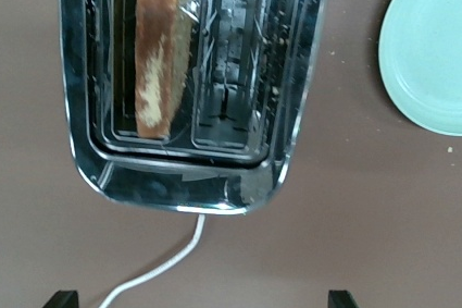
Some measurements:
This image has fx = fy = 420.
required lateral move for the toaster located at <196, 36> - left
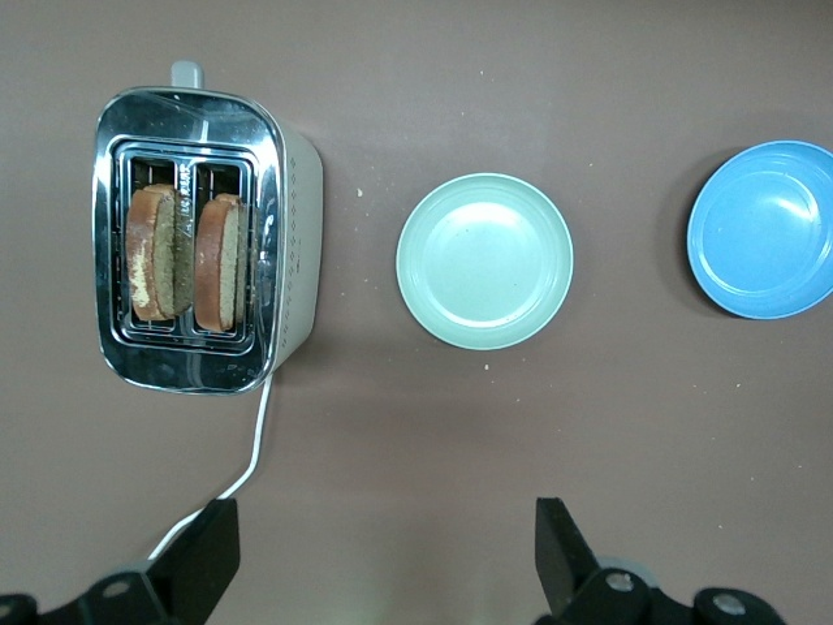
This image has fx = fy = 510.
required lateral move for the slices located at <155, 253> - left
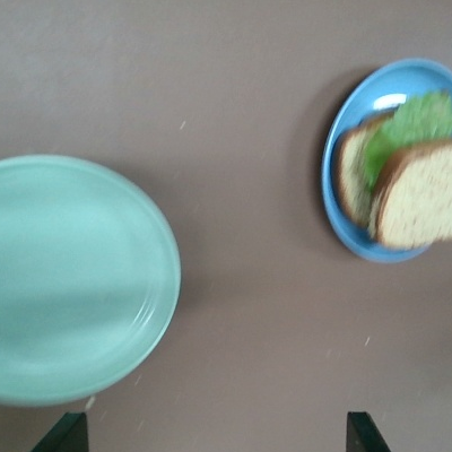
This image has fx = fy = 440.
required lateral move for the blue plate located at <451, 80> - right
